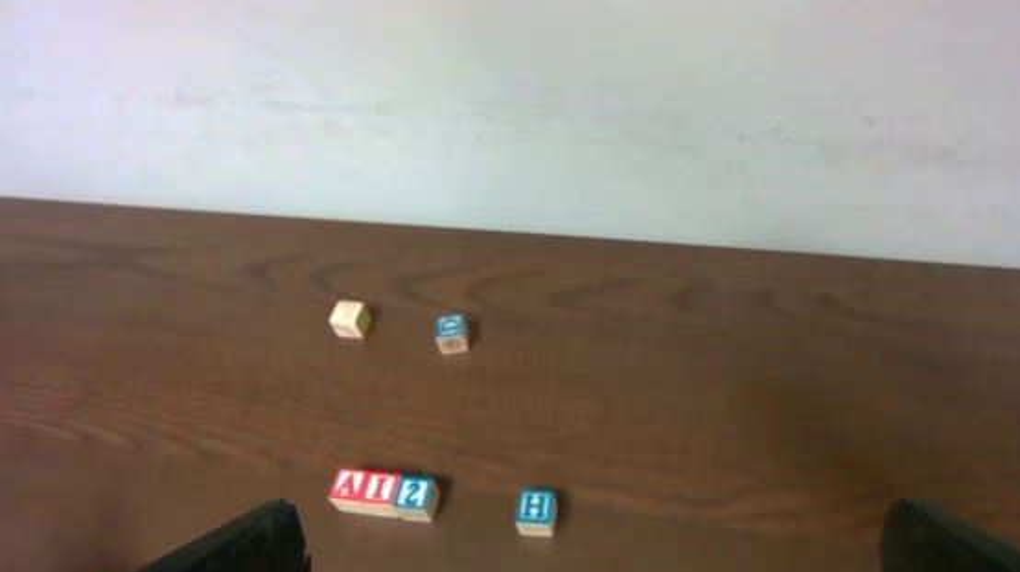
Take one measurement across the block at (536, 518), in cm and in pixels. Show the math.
True size ≈ 3.8 cm
Endpoints: (536, 490), (536, 536)
Size in the image = 536 - 490 = 46 px
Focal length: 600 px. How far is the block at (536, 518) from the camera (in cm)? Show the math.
Depth = focal length × true size / size in the image = 600 × 3.8 / 46 = 49.6 cm
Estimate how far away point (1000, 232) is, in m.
0.679
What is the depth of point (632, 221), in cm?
75.3
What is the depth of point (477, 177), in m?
0.745
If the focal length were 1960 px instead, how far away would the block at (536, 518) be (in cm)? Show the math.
Depth = focal length × true size / size in the image = 1960 × 3.8 / 46 = 161.9 cm
